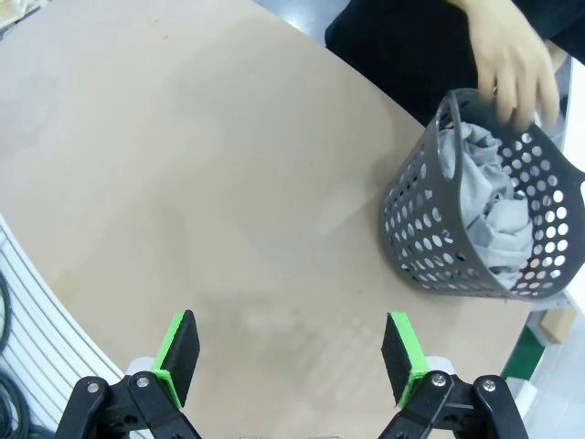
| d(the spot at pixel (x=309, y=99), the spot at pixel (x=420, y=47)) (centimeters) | 20.4 |
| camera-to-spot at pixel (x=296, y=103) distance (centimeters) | 49.7 |
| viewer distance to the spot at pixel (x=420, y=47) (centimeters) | 44.8 |
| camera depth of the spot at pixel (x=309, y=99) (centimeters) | 50.4 |
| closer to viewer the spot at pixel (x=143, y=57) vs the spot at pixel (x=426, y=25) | spot at pixel (x=426, y=25) |
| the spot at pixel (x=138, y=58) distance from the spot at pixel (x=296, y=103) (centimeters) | 28.8 |
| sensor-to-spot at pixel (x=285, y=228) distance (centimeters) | 44.5 |
